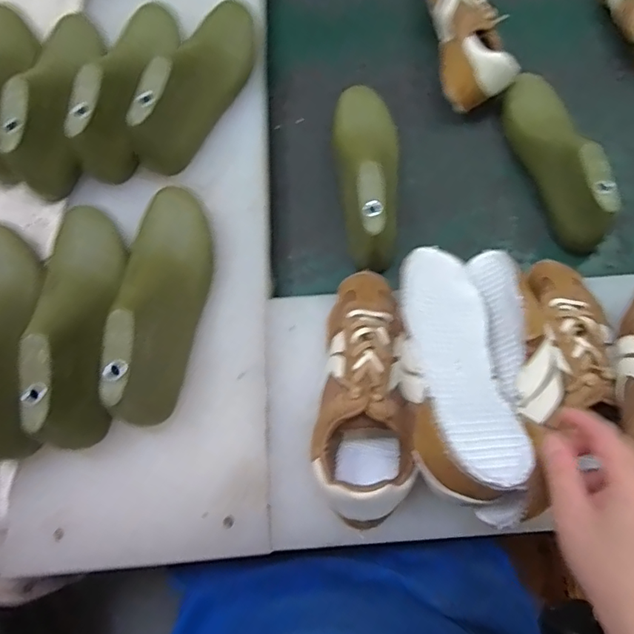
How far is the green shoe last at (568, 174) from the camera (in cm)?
58.0
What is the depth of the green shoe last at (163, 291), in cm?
47.8
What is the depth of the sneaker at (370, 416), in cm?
45.7
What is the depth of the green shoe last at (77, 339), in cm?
47.3
